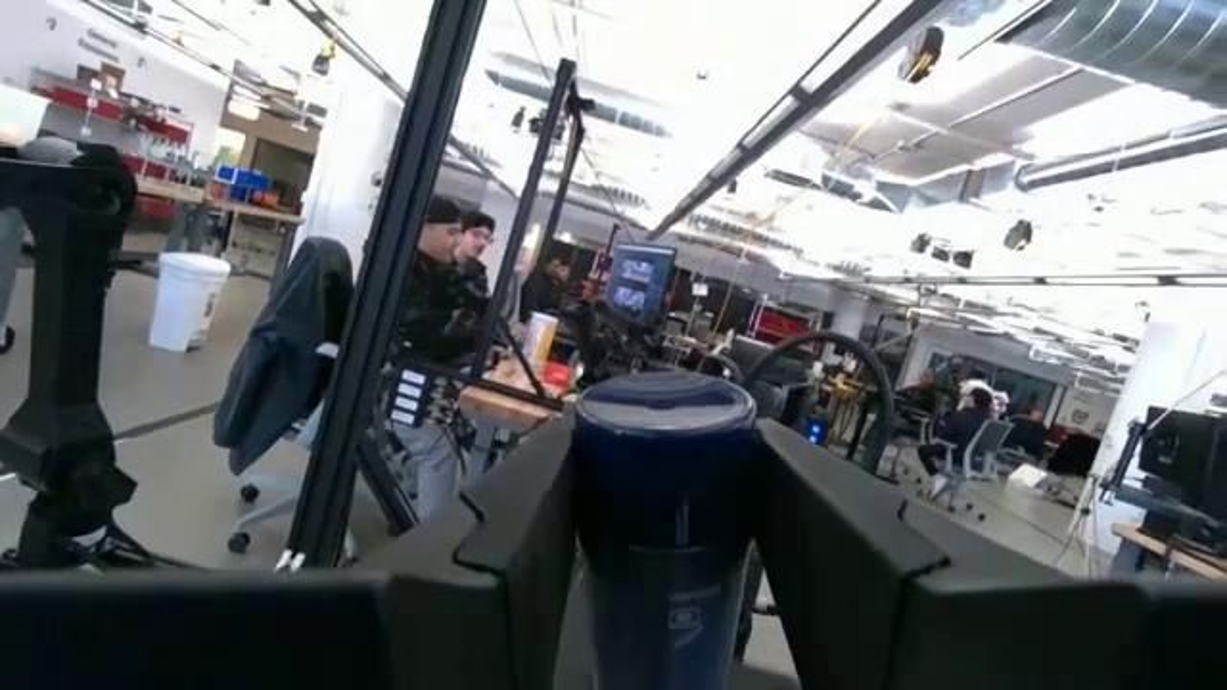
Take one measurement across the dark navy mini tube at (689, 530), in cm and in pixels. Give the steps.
Actual span ~ 2.8 cm
Endpoints: (579, 530), (754, 530)
Span in the image = 754 - 579 = 175 px
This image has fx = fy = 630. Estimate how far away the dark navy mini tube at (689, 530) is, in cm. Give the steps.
Distance from the camera = focal length * actual span / span in the image = 630 * 2.8 / 175 = 10.1 cm
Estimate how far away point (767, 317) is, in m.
5.483
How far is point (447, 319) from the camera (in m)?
2.060
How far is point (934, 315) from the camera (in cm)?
540.5
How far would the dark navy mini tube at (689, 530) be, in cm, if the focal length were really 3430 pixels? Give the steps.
Distance from the camera = focal length * actual span / span in the image = 3430 * 2.8 / 175 = 54.9 cm
